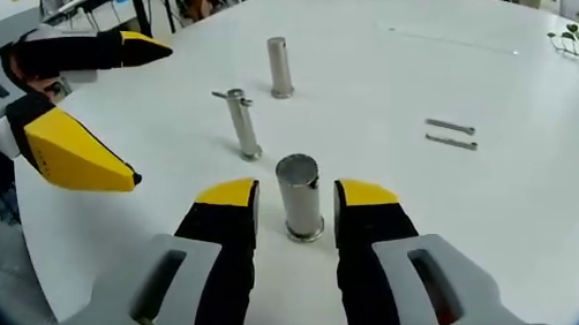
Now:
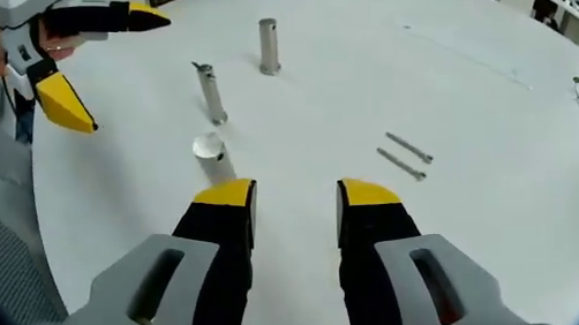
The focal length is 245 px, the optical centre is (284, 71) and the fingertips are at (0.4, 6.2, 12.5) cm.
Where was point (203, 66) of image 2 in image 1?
[230, 92]
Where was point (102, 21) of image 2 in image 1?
[88, 57]
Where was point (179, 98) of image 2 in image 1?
[195, 142]
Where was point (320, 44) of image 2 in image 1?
[320, 60]
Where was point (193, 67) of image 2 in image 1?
[215, 98]
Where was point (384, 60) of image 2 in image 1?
[387, 60]
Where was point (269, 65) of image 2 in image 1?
[282, 87]
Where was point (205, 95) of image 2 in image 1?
[236, 127]
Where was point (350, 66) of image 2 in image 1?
[359, 72]
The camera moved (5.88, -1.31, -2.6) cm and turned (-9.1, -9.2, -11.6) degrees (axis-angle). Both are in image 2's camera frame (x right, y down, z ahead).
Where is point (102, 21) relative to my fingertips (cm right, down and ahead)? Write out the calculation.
Match in image 1: (88, 57)
Lens distortion: too large to triangulate
Depth ~ 18.1 cm
Right of the camera ~ -17.4 cm
Down from the camera ~ -4.8 cm
From the fingertips = (right, down, depth) - fingertips = (-17.4, -4.8, 18.1) - (0.4, 6.2, 12.5) = (-17.8, -11.0, 5.6) cm
Is that point where the fingertips would close? no
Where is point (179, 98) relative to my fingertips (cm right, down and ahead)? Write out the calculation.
Match in image 1: (195, 142)
Lens distortion: small
Corrected for the turn = (195, 142) rotated by (9.1, 9.2, 11.6) degrees = (231, 85)
Disparity in x = 231 - 179 = 52 px
Pixels from centre = 231 - 284 = -53 px
Depth = (focal length * move right - pixels from centre * move ahead) / disparity = (245 * 5.88 - (-53) * (-2.6)) / 52 = (1440.6 - 137.8) / 52 = 1302.8 / 52 = 25.1 cm
Right of the camera ~ -11.6 cm
Down from the camera ~ 2.9 cm
From the fingertips = (right, down, depth) - fingertips = (-11.6, 2.9, 25.1) - (0.4, 6.2, 12.5) = (-12.0, -3.3, 12.6) cm
Is that point where the fingertips would close? no
